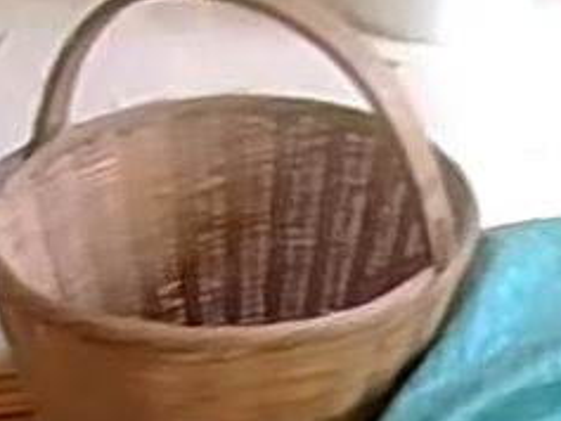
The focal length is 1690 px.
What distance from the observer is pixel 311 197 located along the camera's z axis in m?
1.671

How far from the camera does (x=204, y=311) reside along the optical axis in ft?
5.534

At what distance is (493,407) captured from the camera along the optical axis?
1.336 meters

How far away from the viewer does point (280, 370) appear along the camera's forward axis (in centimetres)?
140.9

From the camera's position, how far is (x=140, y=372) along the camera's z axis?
139.2 cm

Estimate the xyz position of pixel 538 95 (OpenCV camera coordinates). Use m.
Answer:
(0.400, -0.179, 2.649)

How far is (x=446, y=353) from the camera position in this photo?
1.384m

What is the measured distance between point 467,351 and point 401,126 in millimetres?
198

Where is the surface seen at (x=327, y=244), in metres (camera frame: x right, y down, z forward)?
(0.046, 0.034, 1.668)

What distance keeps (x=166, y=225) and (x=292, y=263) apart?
5.44 inches

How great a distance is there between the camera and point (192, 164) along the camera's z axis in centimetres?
161.8

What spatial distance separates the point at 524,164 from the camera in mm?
2587

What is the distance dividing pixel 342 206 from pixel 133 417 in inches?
14.03

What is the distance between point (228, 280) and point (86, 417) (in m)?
0.323

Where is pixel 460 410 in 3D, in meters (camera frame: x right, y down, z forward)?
(0.133, 0.148, 1.271)

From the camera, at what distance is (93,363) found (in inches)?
54.34

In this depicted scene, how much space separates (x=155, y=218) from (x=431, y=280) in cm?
36.3
